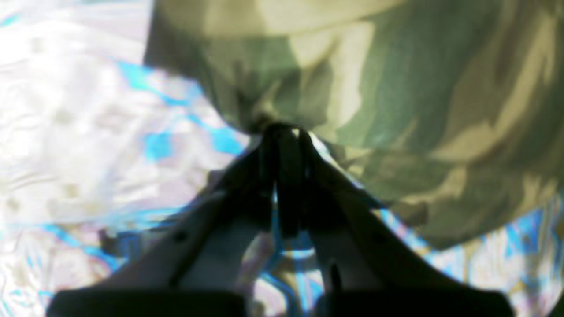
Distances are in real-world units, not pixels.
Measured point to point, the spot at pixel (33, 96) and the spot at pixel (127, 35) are 5.2 cm apart.
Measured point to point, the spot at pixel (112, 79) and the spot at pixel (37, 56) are 3.2 cm apart.
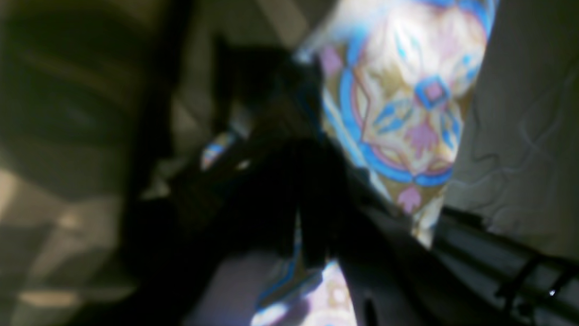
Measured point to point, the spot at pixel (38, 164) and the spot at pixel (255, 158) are 7.5 cm apart.
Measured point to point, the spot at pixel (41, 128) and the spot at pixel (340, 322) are 14.5 cm apart.
